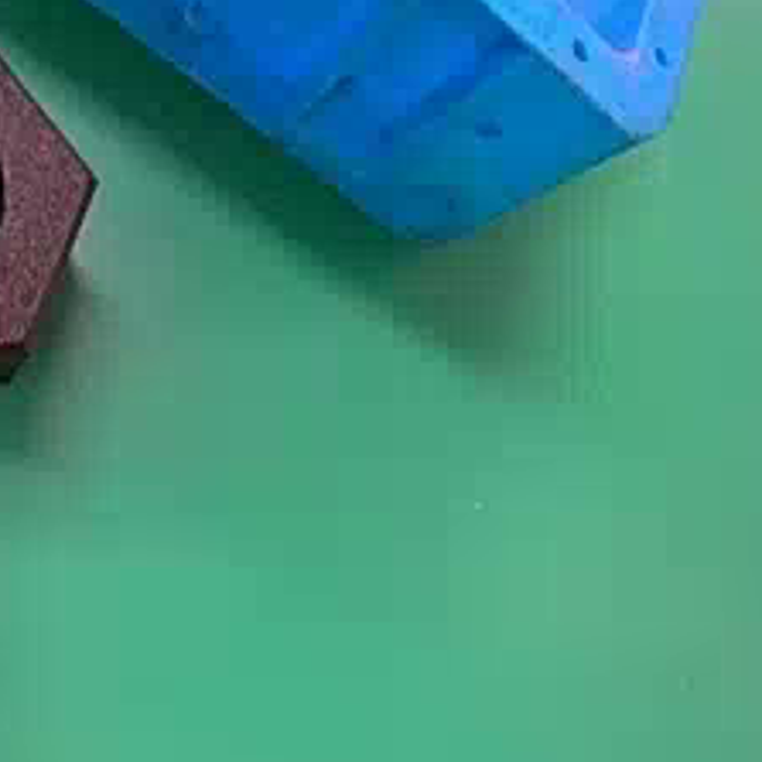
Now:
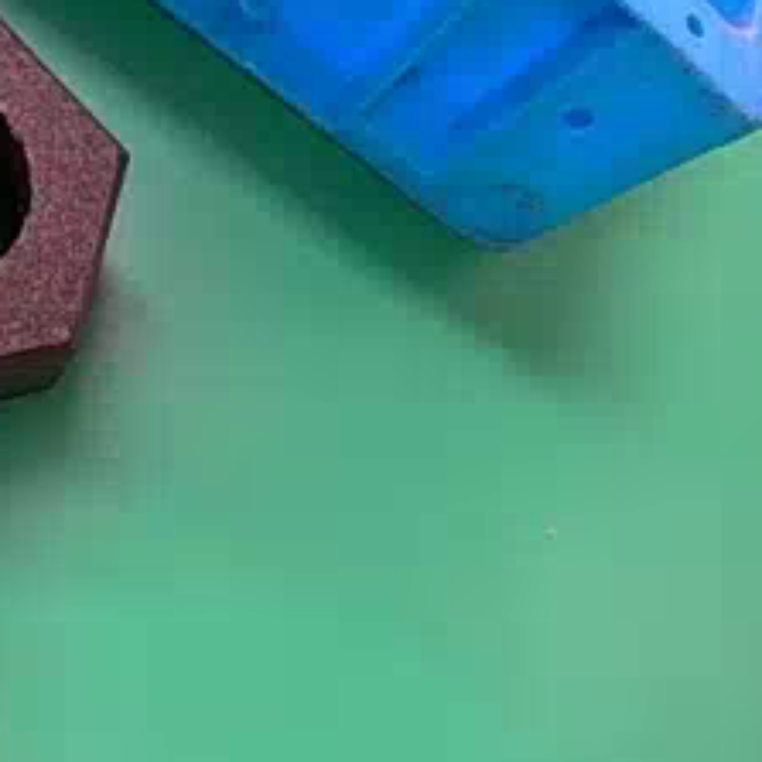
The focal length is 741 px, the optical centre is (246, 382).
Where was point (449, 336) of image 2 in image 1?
[382, 326]
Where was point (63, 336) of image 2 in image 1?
[19, 336]
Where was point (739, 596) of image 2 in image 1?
[650, 563]
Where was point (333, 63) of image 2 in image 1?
[270, 75]
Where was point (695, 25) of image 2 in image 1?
[580, 51]
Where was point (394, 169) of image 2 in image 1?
[330, 171]
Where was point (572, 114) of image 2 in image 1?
[483, 126]
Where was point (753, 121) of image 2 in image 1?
[634, 137]
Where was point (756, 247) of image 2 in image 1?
[675, 243]
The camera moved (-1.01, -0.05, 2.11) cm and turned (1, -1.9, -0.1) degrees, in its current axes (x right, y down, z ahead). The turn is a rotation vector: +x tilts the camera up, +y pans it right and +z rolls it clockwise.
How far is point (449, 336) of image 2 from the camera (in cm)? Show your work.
In image 1: (382, 326)
Lens distortion: small
Without the rotation = (382, 326) rotated by (-1, 1.9, 0.1) degrees = (407, 339)
Parallax in x = 407 − 449 = -42 px
Pixels from centre = 407 − 246 = 161 px
Depth = (focal length × move right − pixels from centre × move ahead) ÷ parallax = (741 × (-1.01) − 161 × 2.11) ÷ (-42) = (-748.41 − 339.71) ÷ (-42) = -1088.12 ÷ (-42) = 25.9 cm
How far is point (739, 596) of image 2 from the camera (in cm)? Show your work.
In image 1: (650, 563)
Lens distortion: too large to triangulate
Estimated depth ≈ 28.8 cm
